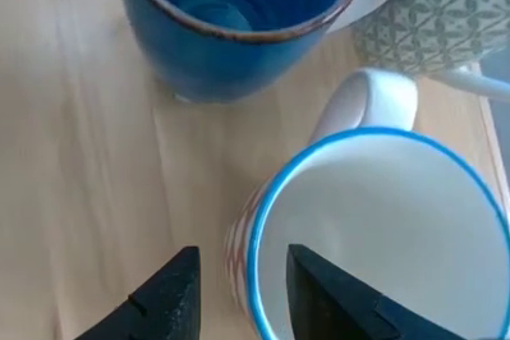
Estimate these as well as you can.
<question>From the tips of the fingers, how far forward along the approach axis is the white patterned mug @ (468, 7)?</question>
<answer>The white patterned mug @ (468, 7) is 3.2 in ahead.</answer>
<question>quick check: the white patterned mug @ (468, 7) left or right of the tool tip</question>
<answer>For the white patterned mug @ (468, 7), it's right.</answer>
